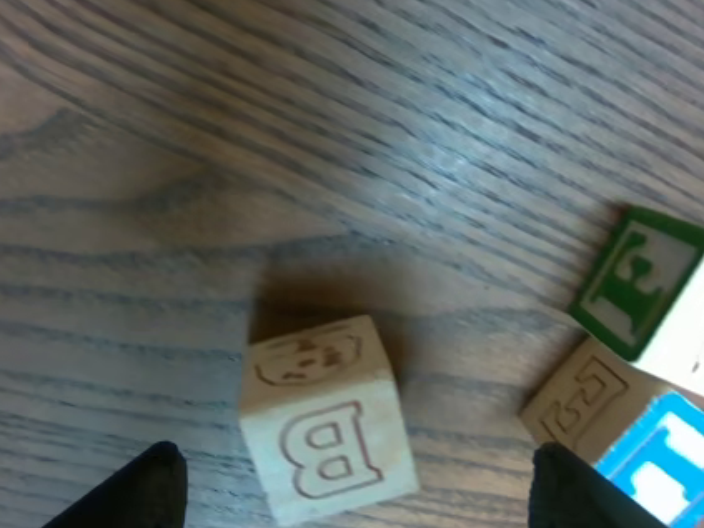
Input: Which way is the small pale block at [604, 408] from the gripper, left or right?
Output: right
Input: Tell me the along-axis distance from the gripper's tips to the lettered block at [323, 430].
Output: 0.9 cm
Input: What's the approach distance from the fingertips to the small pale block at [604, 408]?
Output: 2.1 cm
